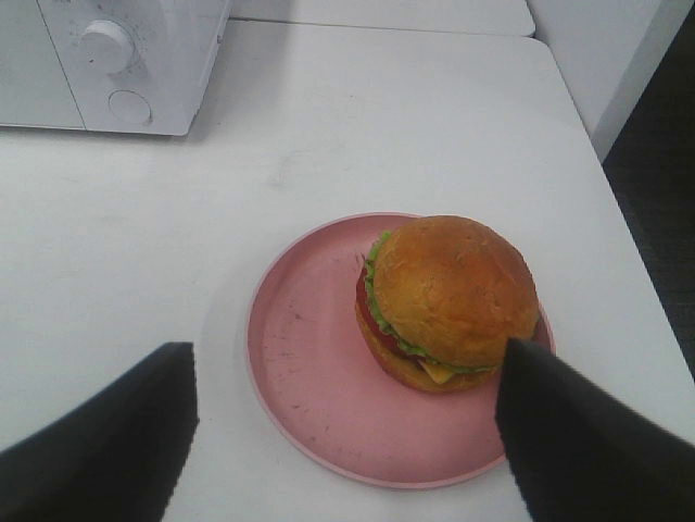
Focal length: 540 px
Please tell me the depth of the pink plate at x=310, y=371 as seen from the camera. 0.378 m
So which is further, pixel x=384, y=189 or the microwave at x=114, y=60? Pixel x=384, y=189
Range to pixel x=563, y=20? 0.652 m
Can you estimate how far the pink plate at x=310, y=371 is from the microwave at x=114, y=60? 0.286 m
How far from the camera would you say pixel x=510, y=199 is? 0.504 m
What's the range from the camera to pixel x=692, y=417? 0.378 m
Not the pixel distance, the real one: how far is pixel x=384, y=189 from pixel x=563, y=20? 0.344 m
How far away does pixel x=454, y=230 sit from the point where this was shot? 0.333 m
